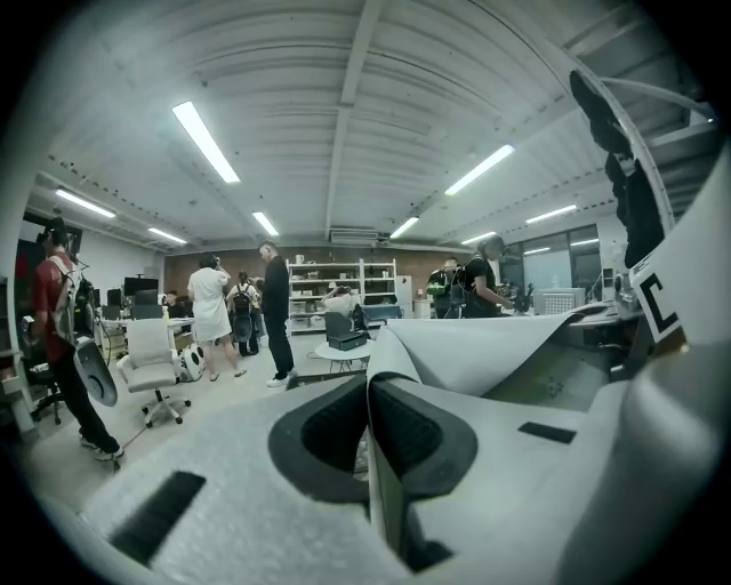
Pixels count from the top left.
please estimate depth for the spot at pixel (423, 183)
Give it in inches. Roughly 101.0 inches.
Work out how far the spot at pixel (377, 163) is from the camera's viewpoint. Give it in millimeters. Its depth is about 2120 millimeters.
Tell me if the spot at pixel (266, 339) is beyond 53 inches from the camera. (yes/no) Yes
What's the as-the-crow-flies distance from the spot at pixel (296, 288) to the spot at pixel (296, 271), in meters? About 0.490 meters apart.
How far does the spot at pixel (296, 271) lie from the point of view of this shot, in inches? It's about 183.1 inches away.
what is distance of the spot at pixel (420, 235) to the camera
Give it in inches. Depth: 206.4 inches.
